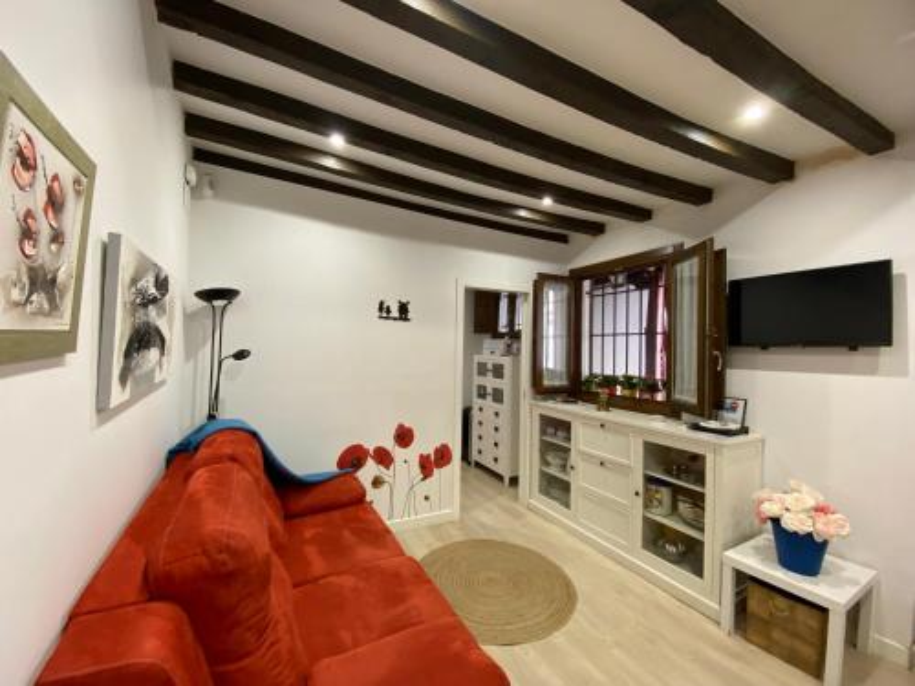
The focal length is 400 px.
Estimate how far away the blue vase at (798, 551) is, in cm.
194.2
